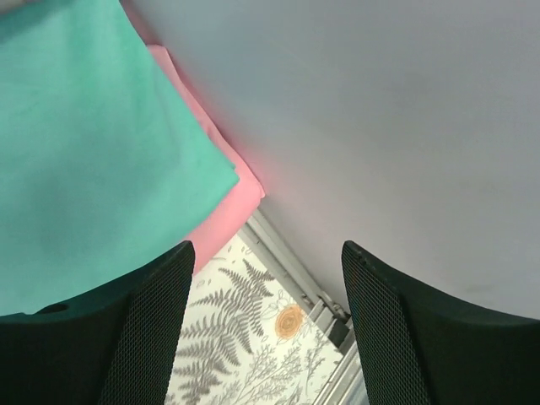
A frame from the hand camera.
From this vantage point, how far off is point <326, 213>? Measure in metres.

0.291

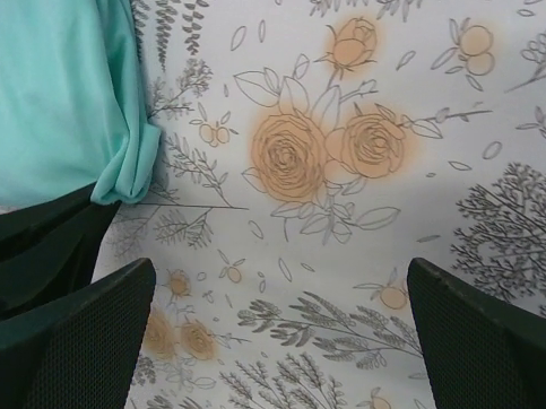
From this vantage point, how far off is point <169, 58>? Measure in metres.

0.224

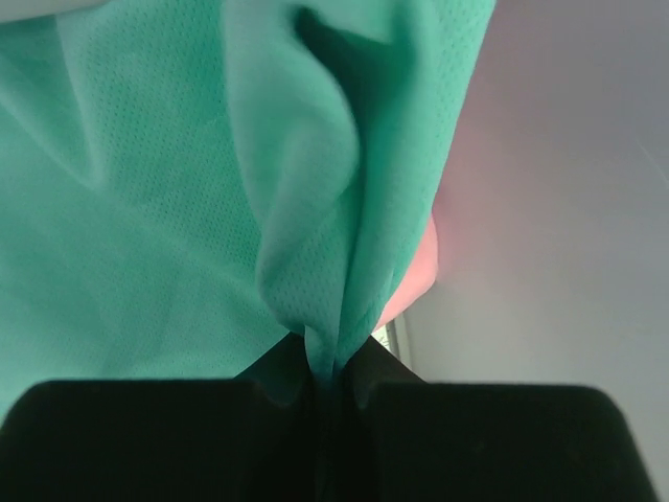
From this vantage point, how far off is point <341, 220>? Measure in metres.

0.095

